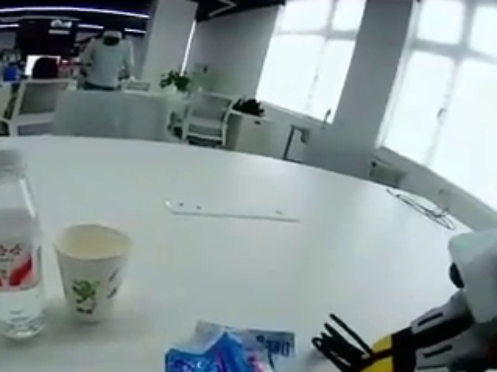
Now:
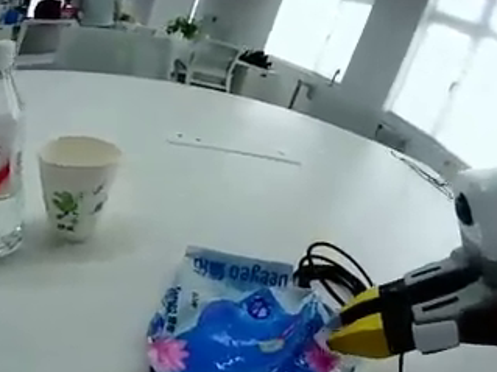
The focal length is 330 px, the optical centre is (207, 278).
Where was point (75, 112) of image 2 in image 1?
[80, 184]
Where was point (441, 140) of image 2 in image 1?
[435, 169]
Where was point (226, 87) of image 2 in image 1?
[222, 139]
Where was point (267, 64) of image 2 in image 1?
[259, 111]
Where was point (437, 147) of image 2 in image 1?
[431, 176]
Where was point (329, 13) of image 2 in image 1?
[315, 53]
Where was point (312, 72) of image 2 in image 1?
[304, 115]
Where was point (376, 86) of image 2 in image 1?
[366, 123]
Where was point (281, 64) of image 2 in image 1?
[273, 110]
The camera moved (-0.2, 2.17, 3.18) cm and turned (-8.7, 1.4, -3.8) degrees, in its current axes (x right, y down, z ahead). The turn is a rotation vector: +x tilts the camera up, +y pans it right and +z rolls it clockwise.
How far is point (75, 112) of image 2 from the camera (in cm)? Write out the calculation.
In image 1: (80, 184)
Lens distortion: too large to triangulate
Depth ≈ 54.0 cm
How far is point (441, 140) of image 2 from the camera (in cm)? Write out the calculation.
In image 1: (435, 169)
Lens distortion: too large to triangulate
Depth ≈ 203.6 cm
